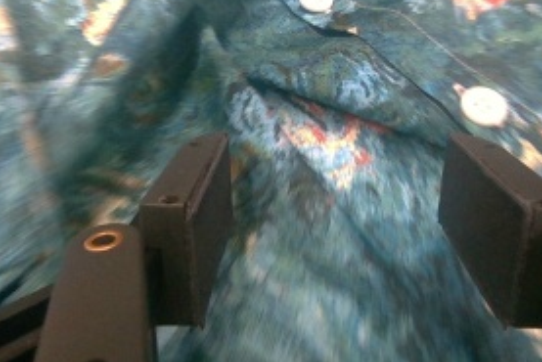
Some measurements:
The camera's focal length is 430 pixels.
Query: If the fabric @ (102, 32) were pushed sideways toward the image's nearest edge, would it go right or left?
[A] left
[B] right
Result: A
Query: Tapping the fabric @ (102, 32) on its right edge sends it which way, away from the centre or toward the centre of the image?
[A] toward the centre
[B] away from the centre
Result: B
